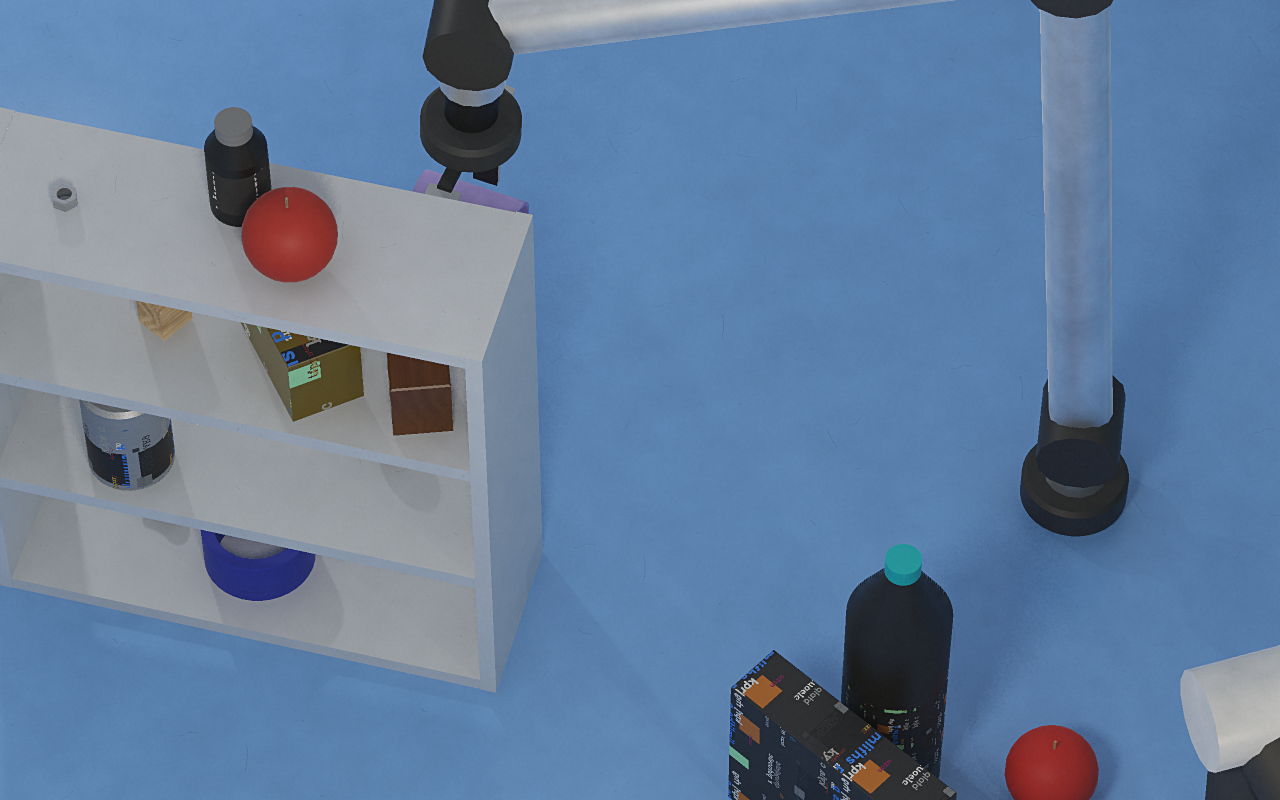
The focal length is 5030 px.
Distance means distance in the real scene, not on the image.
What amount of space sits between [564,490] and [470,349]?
0.521 m

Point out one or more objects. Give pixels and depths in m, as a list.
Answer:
- block (419, 395): 4.078 m
- bottle (235, 165): 3.996 m

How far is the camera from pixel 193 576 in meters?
4.410

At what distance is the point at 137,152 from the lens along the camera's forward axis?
4.102 metres

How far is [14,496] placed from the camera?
4364 millimetres

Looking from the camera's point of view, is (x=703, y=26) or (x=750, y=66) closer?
(x=703, y=26)

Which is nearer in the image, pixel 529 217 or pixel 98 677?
pixel 529 217

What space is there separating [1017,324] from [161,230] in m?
0.911

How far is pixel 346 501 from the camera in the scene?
4269 millimetres

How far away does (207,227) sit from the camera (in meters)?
4.055

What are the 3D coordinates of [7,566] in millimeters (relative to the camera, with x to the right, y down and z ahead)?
(-552, 145, 4394)

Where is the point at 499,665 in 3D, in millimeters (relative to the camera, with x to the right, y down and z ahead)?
(-121, 229, 4341)

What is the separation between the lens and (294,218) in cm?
397.1

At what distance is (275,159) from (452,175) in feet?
1.911

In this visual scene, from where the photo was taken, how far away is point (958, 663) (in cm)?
437.1

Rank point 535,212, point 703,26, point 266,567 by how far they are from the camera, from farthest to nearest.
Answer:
point 535,212 → point 266,567 → point 703,26

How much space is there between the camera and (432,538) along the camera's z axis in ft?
13.932

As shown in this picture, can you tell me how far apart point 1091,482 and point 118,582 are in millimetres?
856
